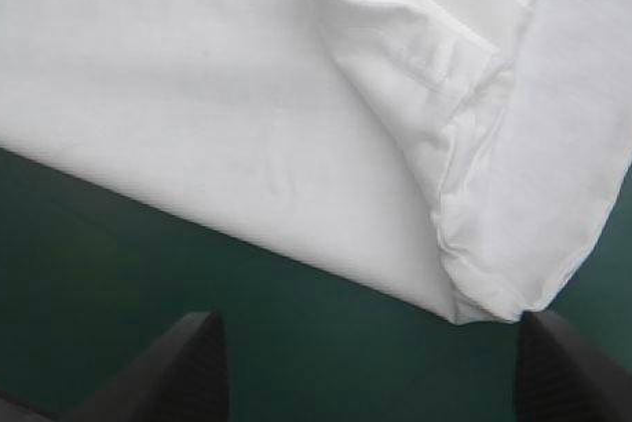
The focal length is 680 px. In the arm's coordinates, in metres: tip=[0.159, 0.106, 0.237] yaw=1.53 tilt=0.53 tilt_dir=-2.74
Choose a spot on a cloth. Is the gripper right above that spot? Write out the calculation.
Cloth: at (119, 33)
Spot straight below the gripper: (451, 308)
Gap right in the image: about -0.150 m
Gap up in the image: about 0.119 m
Image right, in the arm's axes = (cos(yaw), sin(yaw)) = (cos(1.53), sin(1.53)) = (0.041, 0.999)
Image up, in the arm's axes = (-sin(yaw), cos(yaw)) = (-0.999, 0.041)
Move = gap right * image right + gap up * image up = -0.150 * (0.041, 0.999) + 0.119 * (-0.999, 0.041) = (-0.125, -0.145) m
Goal = tip + move = (0.159, 0.106) + (-0.125, -0.145) = (0.034, -0.039) m
Distance to move = sqrt((-0.125)^2 + (-0.145)^2) = 0.191 m
Lined up (within 0.02 m)? 0.191 >= 0.02, so no
